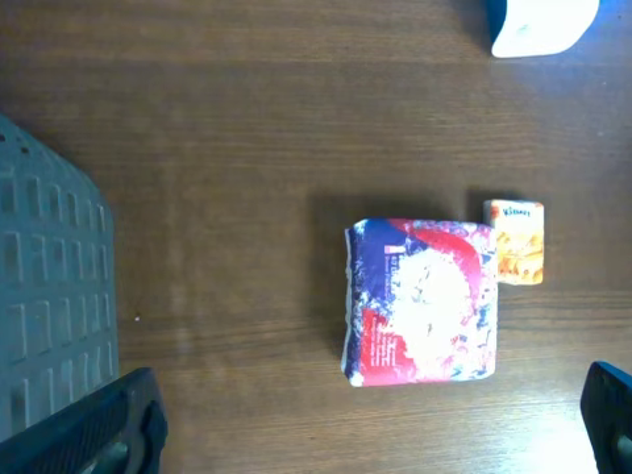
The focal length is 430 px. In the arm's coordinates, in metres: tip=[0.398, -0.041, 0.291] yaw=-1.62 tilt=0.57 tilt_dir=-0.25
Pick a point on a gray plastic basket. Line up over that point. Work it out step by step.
Gray plastic basket: at (33, 223)
Where the gripper would land: (332, 308)
Offset right in the picture ≈ -0.176 m
Offset up in the picture ≈ 0.056 m
Picture right, in the arm's axes = (cos(yaw), sin(yaw)) = (cos(-1.62), sin(-1.62)) = (-0.049, -0.999)
Picture up, in the arm's axes = (-sin(yaw), cos(yaw)) = (0.999, -0.049)
Move = offset right × picture right + offset up × picture up = -0.176 × (-0.049, -0.999) + 0.056 × (0.999, -0.049) = (0.065, 0.173) m
Target = tip + move = (0.398, -0.041) + (0.065, 0.173) = (0.463, 0.132) m
Length of the move = √(0.065² + 0.173²) = 0.185 m
Already lined up (within 0.02 m)? 0.185 ≥ 0.02, so no
